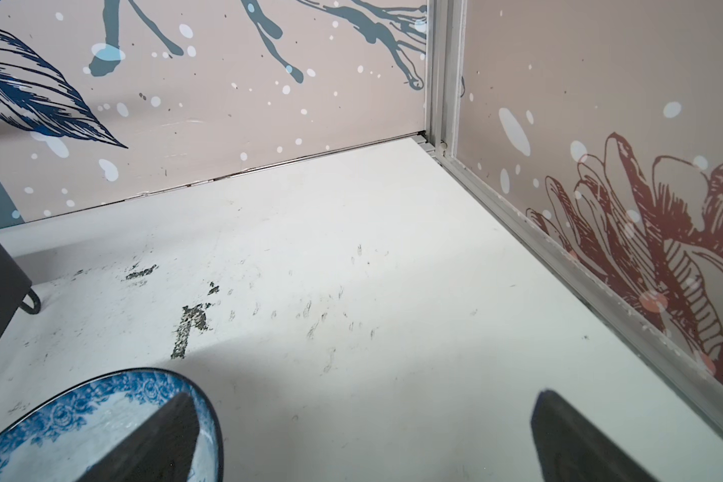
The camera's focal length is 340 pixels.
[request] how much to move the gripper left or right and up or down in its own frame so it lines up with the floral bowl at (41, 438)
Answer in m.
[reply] left by 0.154 metres and down by 0.075 metres
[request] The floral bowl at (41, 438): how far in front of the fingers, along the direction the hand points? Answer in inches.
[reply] approx. 1.5 inches
